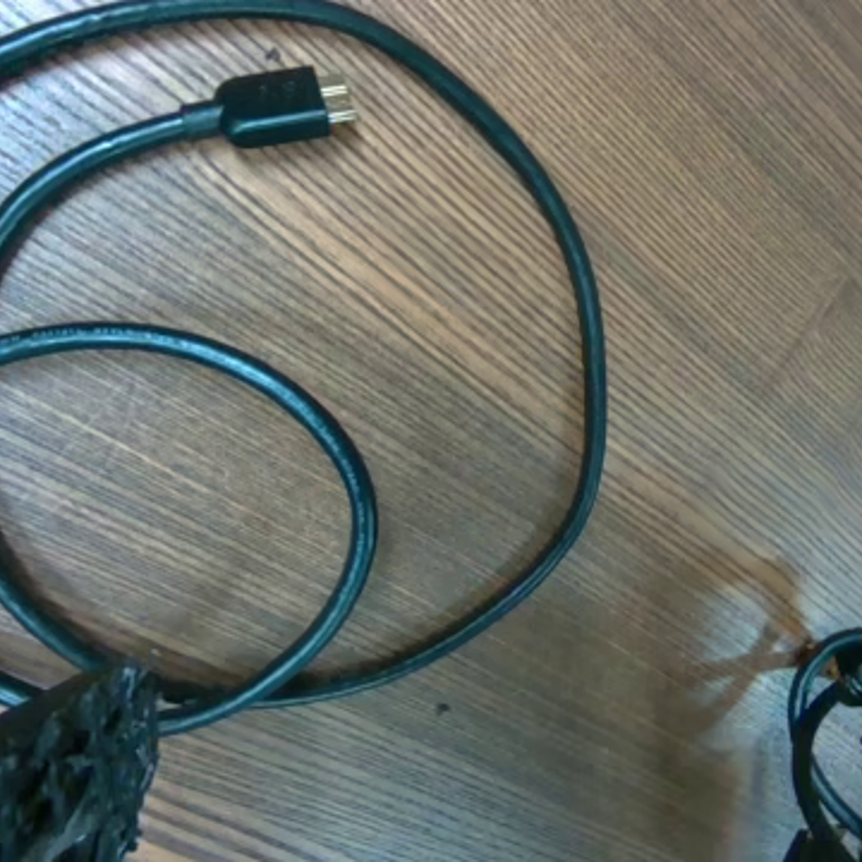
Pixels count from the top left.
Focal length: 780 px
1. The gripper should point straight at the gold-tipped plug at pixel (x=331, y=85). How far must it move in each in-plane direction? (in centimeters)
4.5 cm to the left; 6.6 cm up
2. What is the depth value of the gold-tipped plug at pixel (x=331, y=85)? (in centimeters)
About 17.4 cm
